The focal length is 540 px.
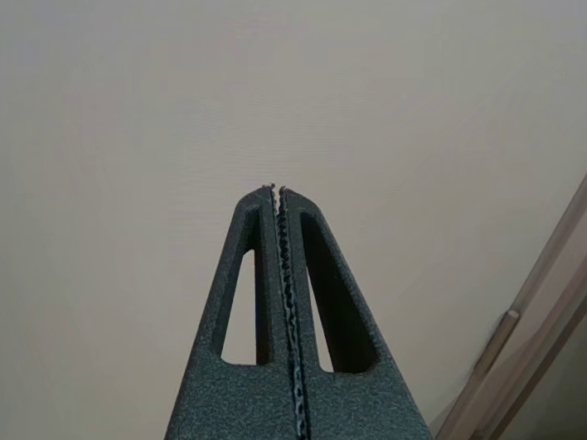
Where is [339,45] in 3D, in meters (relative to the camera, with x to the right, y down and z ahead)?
(0.037, -0.153, 0.474)

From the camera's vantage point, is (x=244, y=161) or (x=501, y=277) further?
(x=501, y=277)

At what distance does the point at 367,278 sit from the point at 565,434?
17.61 inches

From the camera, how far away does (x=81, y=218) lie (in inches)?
20.82

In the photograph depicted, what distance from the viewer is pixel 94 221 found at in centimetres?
53.4

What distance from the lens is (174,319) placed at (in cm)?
63.5

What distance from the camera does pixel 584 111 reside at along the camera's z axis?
55.8cm

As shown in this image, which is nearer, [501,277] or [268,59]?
[268,59]

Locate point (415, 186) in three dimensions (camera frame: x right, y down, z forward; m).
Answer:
(0.124, -0.035, 0.579)

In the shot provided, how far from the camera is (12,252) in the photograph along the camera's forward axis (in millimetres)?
539

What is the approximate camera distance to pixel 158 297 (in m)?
0.61

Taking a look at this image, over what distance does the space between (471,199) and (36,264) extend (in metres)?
0.48

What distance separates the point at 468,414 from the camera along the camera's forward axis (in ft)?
2.75

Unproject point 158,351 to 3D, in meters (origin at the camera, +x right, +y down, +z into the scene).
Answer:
(-0.178, 0.172, 0.664)

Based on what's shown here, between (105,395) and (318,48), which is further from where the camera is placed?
(105,395)

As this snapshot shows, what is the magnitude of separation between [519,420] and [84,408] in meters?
0.64

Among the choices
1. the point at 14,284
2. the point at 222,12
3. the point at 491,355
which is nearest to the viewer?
the point at 222,12

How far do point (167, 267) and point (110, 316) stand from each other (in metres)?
0.11

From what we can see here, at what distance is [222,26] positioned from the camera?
0.45m

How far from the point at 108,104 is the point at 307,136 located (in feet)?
0.62

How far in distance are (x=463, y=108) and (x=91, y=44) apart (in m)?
0.35

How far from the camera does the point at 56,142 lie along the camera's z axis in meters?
0.48

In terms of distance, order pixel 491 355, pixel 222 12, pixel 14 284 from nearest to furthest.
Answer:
pixel 222 12 < pixel 14 284 < pixel 491 355
